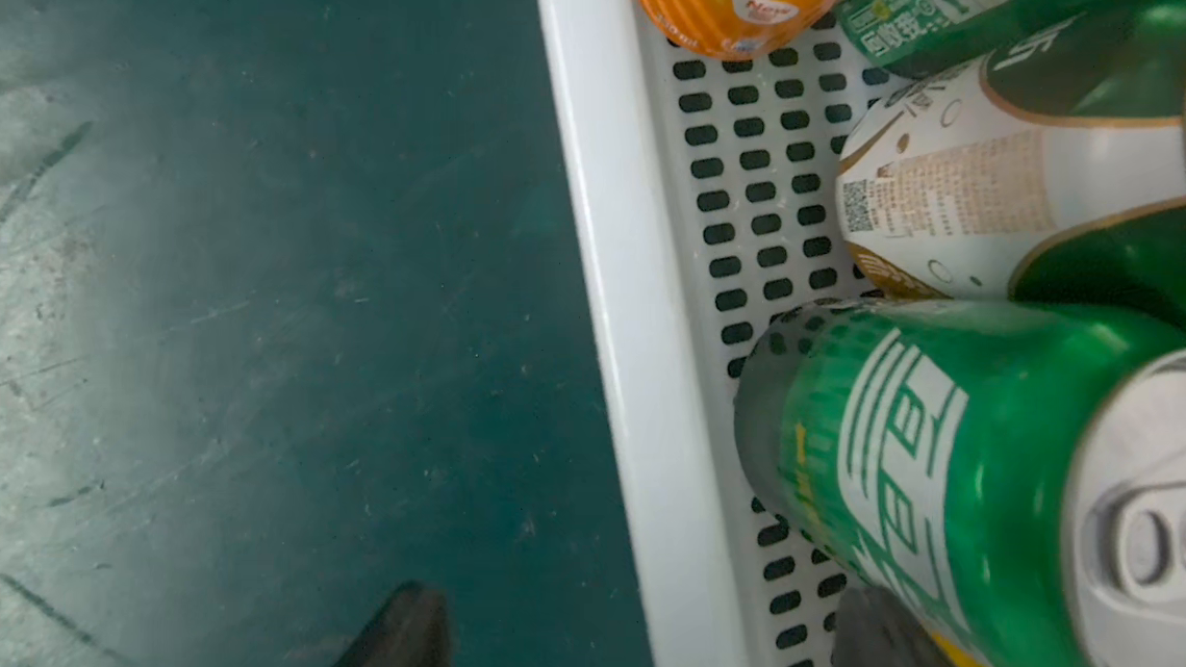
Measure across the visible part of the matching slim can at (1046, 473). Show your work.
Actual span ~ 6.4 cm
Endpoints: (973, 654), (1114, 309)
Apparent span = sqrt((1114 - 973)**2 + (654 - 309)**2) = 373 px
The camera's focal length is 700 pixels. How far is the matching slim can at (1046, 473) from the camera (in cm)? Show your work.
Distance from the camera = focal length * actual span / apparent span = 700 * 6.4 / 373 = 12.0 cm
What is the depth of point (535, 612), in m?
0.205
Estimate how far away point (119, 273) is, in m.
0.189
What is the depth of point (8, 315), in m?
0.182
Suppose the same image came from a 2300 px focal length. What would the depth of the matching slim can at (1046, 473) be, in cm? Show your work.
Distance from the camera = focal length * actual span / apparent span = 2300 * 6.4 / 373 = 39.5 cm
